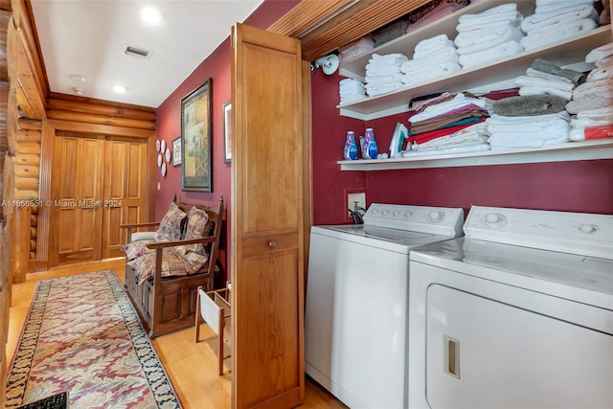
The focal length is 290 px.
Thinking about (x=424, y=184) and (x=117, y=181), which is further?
(x=117, y=181)

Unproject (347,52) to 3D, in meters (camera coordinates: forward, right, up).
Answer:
(1.85, 0.26, 0.99)

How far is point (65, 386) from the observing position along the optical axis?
166cm

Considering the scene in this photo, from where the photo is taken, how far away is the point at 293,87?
153 cm

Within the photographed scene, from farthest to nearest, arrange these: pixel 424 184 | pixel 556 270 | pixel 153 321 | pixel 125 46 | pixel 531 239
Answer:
pixel 125 46 → pixel 153 321 → pixel 424 184 → pixel 531 239 → pixel 556 270

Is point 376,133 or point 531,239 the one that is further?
point 376,133

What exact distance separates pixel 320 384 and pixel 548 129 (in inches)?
68.2

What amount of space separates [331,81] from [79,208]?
4.40 meters

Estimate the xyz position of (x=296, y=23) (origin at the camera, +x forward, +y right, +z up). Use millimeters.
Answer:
(1462, -51, 927)

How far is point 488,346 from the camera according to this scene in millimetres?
935

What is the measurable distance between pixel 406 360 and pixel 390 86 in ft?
4.79

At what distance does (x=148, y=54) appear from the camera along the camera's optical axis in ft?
9.12

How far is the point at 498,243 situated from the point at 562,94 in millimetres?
673

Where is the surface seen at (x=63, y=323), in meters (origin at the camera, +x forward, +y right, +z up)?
(2.45, -2.08, -1.02)

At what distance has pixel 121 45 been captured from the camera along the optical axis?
2.61 meters

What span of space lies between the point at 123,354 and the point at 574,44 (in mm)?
3004

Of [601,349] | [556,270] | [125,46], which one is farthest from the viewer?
[125,46]

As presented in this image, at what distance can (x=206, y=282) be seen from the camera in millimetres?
2479

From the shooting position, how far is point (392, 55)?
1.69m

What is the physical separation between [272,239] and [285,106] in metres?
0.70

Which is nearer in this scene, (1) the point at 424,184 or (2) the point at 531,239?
(2) the point at 531,239

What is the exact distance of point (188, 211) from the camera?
126 inches

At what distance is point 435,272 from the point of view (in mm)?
1089
